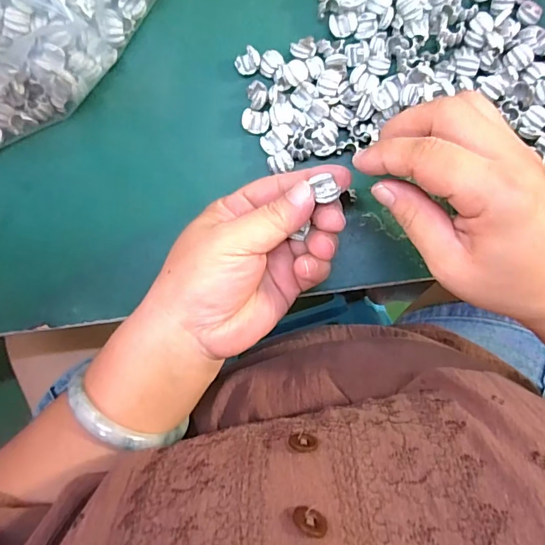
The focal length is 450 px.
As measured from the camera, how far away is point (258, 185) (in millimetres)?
246

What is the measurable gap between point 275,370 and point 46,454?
130mm

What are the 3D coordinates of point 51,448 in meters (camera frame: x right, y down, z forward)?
(-0.113, 0.090, 0.241)

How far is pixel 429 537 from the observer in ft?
0.525

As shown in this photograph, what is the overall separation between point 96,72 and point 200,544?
275mm

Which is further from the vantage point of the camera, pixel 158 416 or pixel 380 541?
pixel 158 416

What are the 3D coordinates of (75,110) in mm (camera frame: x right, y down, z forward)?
(-129, -106, 293)

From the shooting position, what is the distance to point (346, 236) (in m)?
0.286

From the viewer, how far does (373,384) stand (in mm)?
268

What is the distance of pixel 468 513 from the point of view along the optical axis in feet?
0.533

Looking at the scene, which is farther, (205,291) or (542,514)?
(205,291)

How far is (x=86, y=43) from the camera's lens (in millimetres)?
287

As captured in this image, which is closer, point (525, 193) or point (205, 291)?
point (525, 193)

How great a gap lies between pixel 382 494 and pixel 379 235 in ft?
0.512

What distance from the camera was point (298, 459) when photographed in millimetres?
183

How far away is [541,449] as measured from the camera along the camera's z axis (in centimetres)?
17.4

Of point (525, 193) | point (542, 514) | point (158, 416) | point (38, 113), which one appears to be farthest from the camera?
point (38, 113)

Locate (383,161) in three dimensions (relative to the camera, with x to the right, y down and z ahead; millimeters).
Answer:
(52, -52, 204)

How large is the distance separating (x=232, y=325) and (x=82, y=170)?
0.155 meters

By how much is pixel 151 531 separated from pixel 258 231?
13.1 cm

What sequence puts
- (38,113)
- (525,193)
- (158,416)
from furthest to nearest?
1. (38,113)
2. (158,416)
3. (525,193)

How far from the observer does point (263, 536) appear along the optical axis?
0.155m

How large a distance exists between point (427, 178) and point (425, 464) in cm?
11.7
